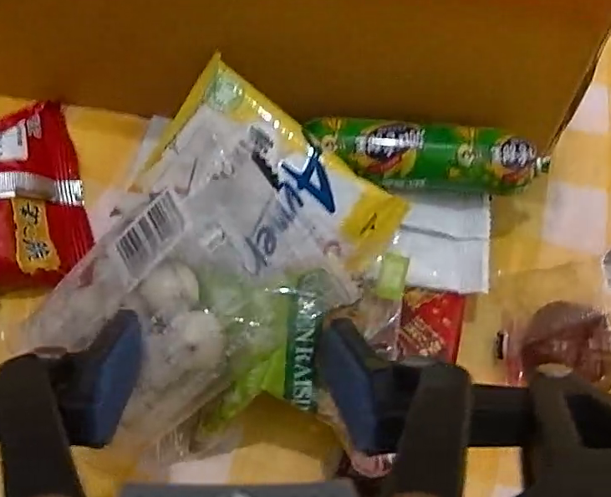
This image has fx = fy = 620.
camera depth of the point at column 180, row 221 - 15 centimetres
additional distance the point at column 500, row 187 beyond the point at column 284, row 338 - 6 centimetres
lens-to-point at column 458, row 325 distance - 20 centimetres
